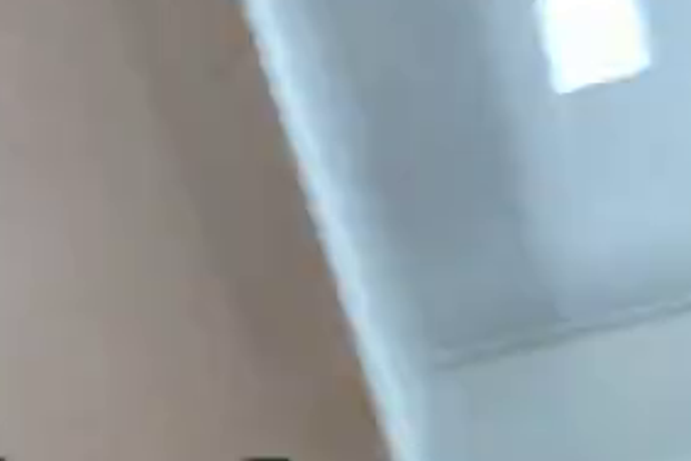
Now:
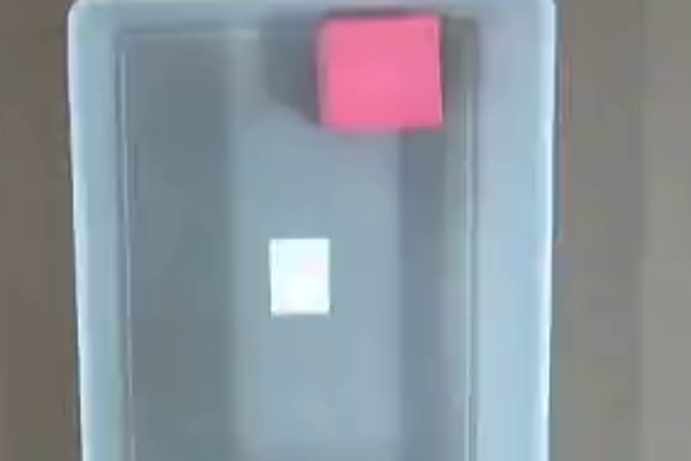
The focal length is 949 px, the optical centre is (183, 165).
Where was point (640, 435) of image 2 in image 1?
out of view
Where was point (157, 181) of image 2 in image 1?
out of view
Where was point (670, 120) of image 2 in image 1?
out of view
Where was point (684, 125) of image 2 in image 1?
out of view
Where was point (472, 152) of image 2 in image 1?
out of view
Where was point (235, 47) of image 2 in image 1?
out of view
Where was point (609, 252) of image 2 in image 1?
out of view
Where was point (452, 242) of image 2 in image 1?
out of view
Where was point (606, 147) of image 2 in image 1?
out of view
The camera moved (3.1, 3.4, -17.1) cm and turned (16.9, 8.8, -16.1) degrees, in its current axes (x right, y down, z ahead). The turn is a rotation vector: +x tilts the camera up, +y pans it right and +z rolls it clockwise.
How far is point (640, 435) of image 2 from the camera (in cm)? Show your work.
In image 1: out of view, so can't triangulate
Depth ≈ 57.2 cm
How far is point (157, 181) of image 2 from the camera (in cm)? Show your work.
In image 1: out of view, so can't triangulate
Depth ≈ 57.4 cm
